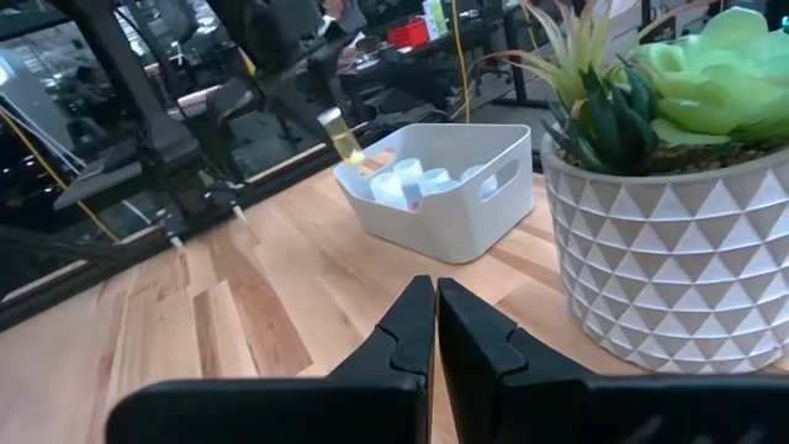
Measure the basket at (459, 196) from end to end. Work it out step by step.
True span ≈ 20.2 cm
Edge pixels: (343, 193), (531, 193)
Apparent span = 531 − 343 = 188 px
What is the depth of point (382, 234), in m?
0.452
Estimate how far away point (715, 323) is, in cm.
19.0
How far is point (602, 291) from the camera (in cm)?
22.1
